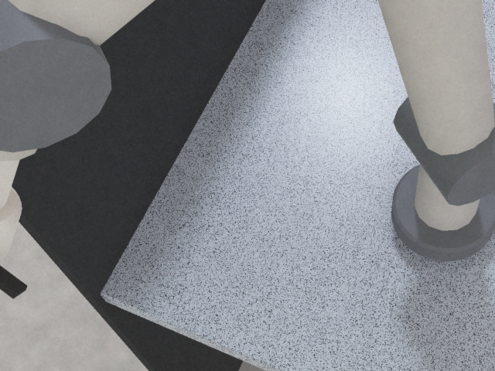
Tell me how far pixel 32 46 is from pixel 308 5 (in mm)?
795

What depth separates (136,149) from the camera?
0.960m

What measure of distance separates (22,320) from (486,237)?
1.341 m

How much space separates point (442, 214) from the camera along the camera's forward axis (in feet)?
2.984

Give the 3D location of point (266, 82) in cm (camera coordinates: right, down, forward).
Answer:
(2.7, -14.8, 112.5)

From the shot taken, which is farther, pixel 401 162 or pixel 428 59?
pixel 401 162

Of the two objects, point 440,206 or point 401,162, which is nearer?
point 440,206

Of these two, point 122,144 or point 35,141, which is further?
point 122,144

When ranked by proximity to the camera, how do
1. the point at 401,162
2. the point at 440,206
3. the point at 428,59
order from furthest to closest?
the point at 401,162, the point at 440,206, the point at 428,59

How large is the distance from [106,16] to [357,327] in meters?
0.590

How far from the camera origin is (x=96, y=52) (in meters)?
0.470

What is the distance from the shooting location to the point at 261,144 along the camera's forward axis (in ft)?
3.531

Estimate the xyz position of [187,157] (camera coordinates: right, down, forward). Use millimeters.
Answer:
(-83, -39, 1081)

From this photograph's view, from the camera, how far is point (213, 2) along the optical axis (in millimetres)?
1025

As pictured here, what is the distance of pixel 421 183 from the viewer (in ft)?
2.944

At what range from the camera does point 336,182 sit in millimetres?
1034

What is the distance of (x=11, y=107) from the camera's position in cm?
47.5

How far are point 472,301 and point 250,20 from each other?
522 millimetres

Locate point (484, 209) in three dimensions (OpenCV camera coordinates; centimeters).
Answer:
(28.8, 3.0, 95.2)

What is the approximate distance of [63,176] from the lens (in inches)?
32.40

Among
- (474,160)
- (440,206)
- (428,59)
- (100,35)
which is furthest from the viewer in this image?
(440,206)

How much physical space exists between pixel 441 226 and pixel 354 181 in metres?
0.142

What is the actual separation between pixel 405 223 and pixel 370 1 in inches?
15.26
